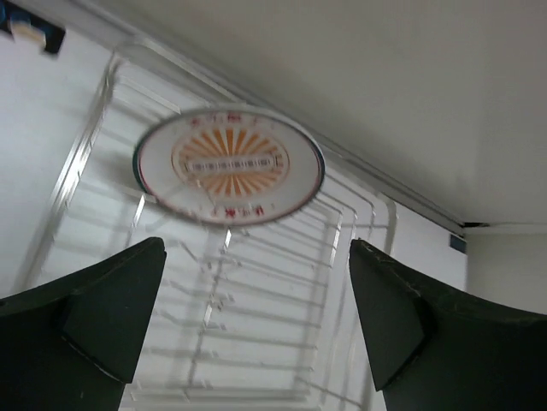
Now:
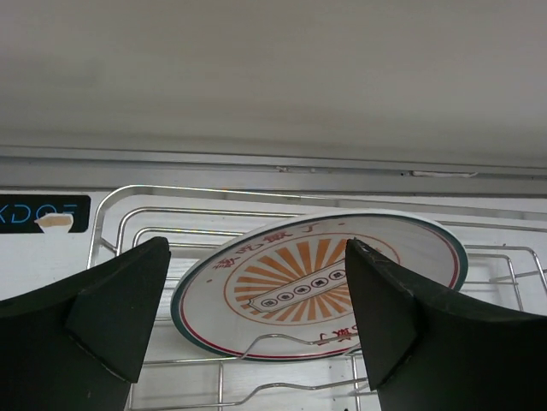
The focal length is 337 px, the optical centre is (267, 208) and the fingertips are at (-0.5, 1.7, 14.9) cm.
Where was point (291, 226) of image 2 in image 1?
[246, 114]
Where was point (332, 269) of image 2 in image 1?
[249, 158]
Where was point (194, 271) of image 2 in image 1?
[173, 118]
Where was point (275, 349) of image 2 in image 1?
[182, 206]
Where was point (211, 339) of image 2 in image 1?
[147, 180]
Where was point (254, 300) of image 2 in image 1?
[189, 160]
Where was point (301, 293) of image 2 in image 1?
[222, 167]
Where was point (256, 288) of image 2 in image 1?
[196, 151]
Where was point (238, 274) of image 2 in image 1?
[193, 134]
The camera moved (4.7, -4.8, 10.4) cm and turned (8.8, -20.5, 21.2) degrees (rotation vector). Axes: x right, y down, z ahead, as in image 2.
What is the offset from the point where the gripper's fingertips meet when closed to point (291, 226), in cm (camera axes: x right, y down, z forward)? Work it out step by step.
Match in image 1: (246, 114)
Lens distortion: small
Corrected for the turn = (246, 114) rotated by (-8.8, 20.5, -21.2) degrees = (342, 157)
Parallax in y = 157 - 226 = -69 px
Pixels from centre = 157 - 208 = -51 px
Depth = (focal length * move down - pixels from centre * move ahead) / parallax = (337 * (-4.8) - (-51) * 10.4) / (-69) = (-1617.6 - (-530.4)) / (-69) = -1087.2 / (-69) = 15.8 cm
Right of the camera = (x - centre x) * depth / focal length = (291 - 267) * 15.8 / 337 = 1.1 cm
Down from the camera = (y - centre y) * depth / focal length = (226 - 208) * 15.8 / 337 = 0.8 cm
From the fingertips = (right, down, depth) - fingertips = (1.1, 0.8, 15.8) - (-0.5, 1.7, 14.9) = (1.6, -0.9, 0.9) cm
If I closed now, would that point be between the fingertips? maybe
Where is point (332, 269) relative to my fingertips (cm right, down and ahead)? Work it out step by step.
Match in image 1: (249, 158)
Lens distortion: small
Corrected for the turn = (249, 158) rotated by (-8.8, 20.5, -21.2) degrees = (362, 196)
Parallax in y = 196 - 269 = -73 px
Pixels from centre = 196 - 208 = -12 px
Depth = (focal length * move down - pixels from centre * move ahead) / parallax = (337 * (-4.8) - (-12) * 10.4) / (-73) = (-1617.6 - (-124.8)) / (-73) = -1492.8 / (-73) = 20.4 cm
Right of the camera = (x - centre x) * depth / focal length = (332 - 267) * 20.4 / 337 = 3.9 cm
Down from the camera = (y - centre y) * depth / focal length = (269 - 208) * 20.4 / 337 = 3.7 cm
From the fingertips = (right, down, depth) - fingertips = (3.9, 3.7, 20.4) - (-0.5, 1.7, 14.9) = (4.4, 2.0, 5.5) cm
If I closed now, would that point be between the fingertips? no
